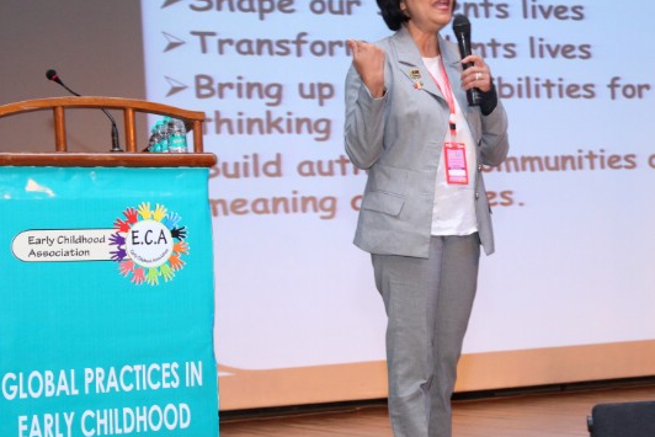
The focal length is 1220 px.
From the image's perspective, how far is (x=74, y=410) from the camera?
8.50 feet

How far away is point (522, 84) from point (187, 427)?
13.0 ft

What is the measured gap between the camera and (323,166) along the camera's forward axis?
591 centimetres

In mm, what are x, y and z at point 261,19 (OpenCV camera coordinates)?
(-314, -956, 5887)

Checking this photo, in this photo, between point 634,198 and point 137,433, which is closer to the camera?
point 137,433

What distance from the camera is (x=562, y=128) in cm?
633

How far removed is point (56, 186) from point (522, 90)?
399cm

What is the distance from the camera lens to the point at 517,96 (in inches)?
245

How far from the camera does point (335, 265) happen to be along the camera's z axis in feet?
19.6

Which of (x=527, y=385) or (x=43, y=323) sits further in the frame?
(x=527, y=385)

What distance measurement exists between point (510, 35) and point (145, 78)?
1855 mm

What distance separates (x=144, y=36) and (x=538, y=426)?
8.48ft

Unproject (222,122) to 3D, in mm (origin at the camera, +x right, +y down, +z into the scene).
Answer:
(-488, -448, 5744)

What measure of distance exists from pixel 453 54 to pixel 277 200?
3.12m

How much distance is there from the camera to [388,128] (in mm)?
2610

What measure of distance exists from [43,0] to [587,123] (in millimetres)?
2805

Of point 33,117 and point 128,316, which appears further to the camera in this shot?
point 33,117

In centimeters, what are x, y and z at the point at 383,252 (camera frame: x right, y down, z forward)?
(12, 7, 255)

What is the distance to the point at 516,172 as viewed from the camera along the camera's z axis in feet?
20.5

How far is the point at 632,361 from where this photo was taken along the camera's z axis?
654 centimetres

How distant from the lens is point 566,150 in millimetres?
6341
